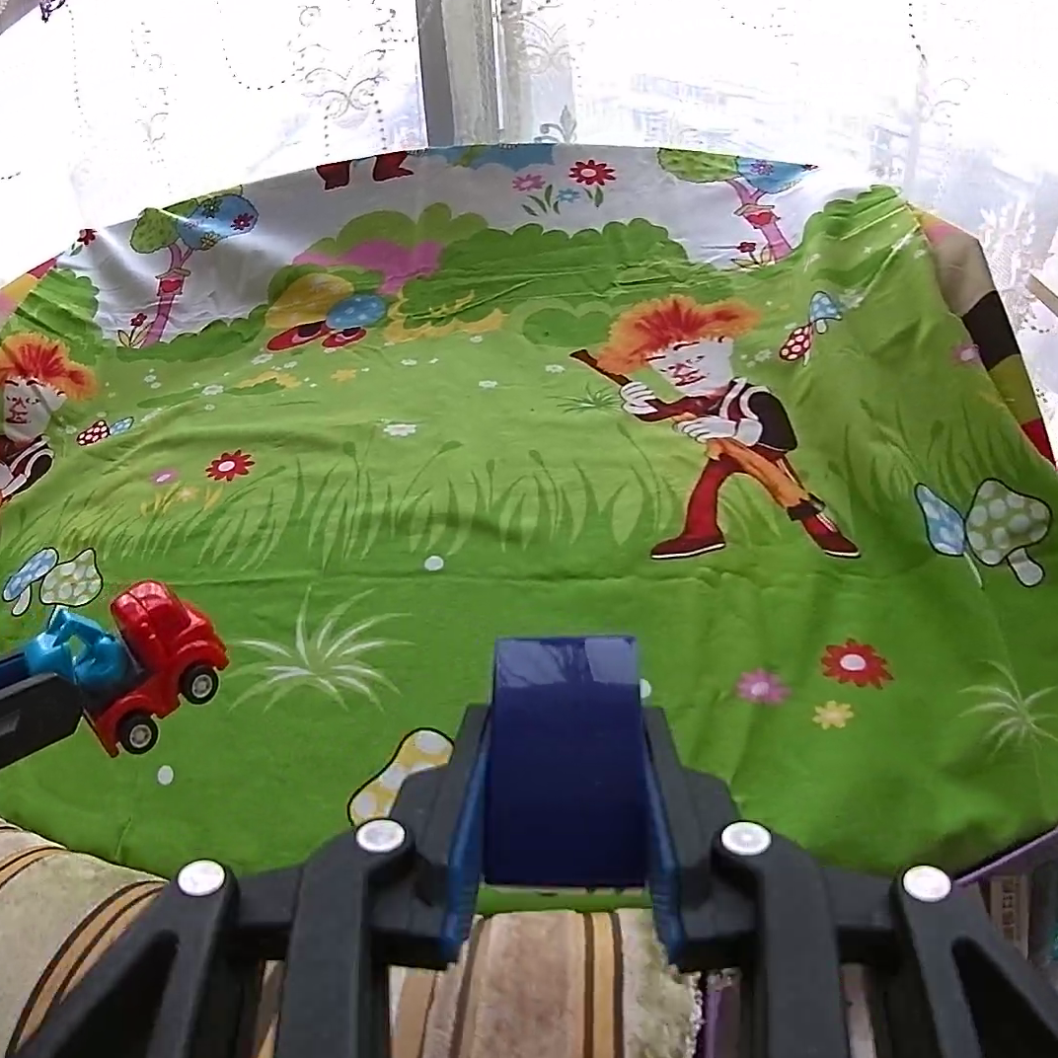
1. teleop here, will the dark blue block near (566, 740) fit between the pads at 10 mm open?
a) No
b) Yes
a)
